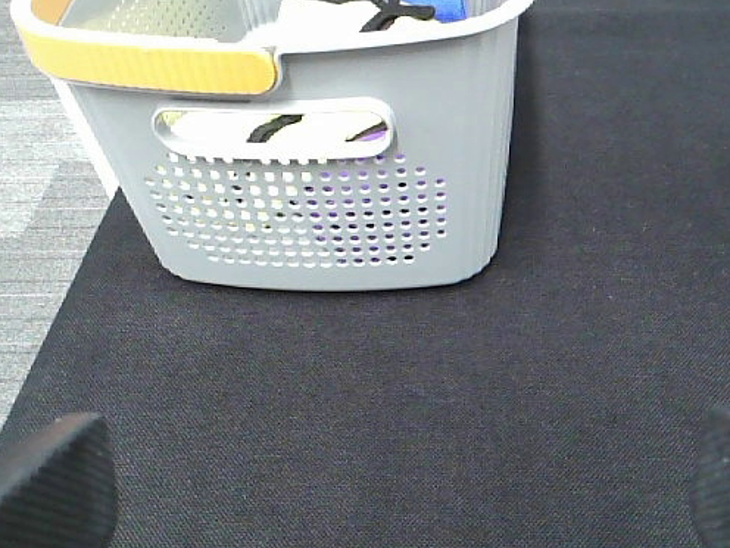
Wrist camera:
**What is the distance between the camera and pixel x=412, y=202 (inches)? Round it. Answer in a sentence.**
The range from the camera to pixel x=412, y=202 is 15 inches.

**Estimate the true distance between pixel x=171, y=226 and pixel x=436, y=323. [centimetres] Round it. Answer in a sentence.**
The distance of pixel x=171, y=226 from pixel x=436, y=323 is about 16 centimetres.

